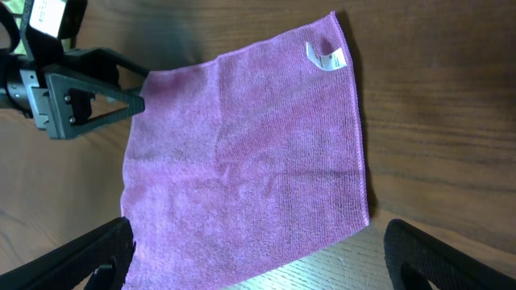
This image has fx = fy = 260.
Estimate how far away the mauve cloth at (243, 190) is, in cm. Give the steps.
Physical size: about 22.6 cm
Opposite edges: (201, 63), (269, 269)
Size in pixels = sqrt((269 - 201)^2 + (269 - 63)^2) = 217 px
Depth = focal length * physical size / size in pixels = 260 * 22.6 / 217 = 27.1 cm
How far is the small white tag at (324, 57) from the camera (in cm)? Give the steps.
Physical size: about 3.5 cm
Opposite edges: (306, 54), (345, 61)
Size in pixels = sqrt((345 - 306)^2 + (61 - 54)^2) = 40 px
Depth = focal length * physical size / size in pixels = 260 * 3.5 / 40 = 22.8 cm
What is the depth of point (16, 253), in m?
0.50
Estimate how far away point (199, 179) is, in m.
0.28
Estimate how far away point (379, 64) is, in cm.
21.0
